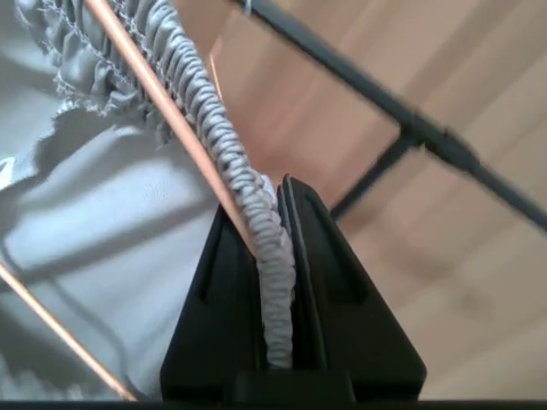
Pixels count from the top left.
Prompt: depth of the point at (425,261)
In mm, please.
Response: 852 millimetres.

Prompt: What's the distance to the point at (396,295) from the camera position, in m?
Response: 0.921 metres or so.

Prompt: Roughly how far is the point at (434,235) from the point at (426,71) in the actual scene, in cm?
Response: ~34.9 centimetres

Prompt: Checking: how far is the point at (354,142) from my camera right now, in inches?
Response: Somewhere near 28.3 inches.

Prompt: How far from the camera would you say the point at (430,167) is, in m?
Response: Looks like 0.727 metres.

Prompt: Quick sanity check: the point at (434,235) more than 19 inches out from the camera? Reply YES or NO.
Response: YES

